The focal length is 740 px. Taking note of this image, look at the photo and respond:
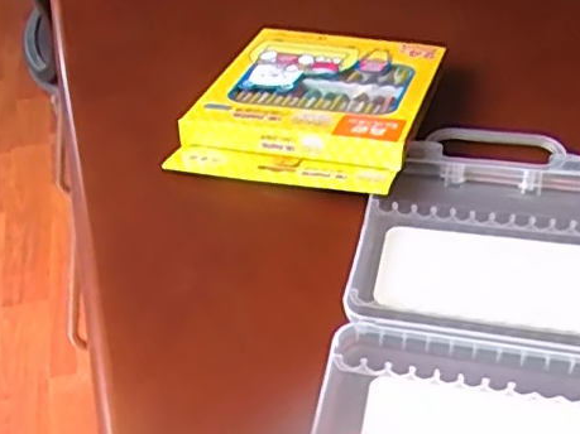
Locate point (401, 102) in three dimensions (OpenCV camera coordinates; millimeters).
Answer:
(80, -82, 526)

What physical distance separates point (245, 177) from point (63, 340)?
898 millimetres

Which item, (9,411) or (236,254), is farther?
(9,411)

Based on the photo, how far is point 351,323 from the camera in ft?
1.28

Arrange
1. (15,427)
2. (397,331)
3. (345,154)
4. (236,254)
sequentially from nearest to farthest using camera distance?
(397,331) < (236,254) < (345,154) < (15,427)

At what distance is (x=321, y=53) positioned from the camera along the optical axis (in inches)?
23.84

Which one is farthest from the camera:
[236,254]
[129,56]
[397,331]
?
[129,56]

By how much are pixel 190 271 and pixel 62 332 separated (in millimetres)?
953

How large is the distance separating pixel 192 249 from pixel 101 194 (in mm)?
76

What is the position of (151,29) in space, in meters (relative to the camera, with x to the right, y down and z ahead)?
(-0.166, -0.224, 0.887)

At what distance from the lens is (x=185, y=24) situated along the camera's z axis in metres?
0.87

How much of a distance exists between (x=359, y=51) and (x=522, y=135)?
16.3cm

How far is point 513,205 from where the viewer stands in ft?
1.59

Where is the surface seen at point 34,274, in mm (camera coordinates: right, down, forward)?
(-457, 103, 1336)

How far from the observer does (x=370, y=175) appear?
1.590 feet

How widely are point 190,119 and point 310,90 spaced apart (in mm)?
96

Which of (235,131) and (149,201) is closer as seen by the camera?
(149,201)

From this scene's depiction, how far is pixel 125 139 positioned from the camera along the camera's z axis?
1.768 ft

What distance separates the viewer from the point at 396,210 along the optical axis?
472 millimetres

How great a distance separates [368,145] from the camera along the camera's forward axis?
49.1 centimetres

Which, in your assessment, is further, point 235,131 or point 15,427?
point 15,427

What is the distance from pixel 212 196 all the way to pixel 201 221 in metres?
0.04

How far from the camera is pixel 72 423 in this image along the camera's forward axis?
3.942 feet
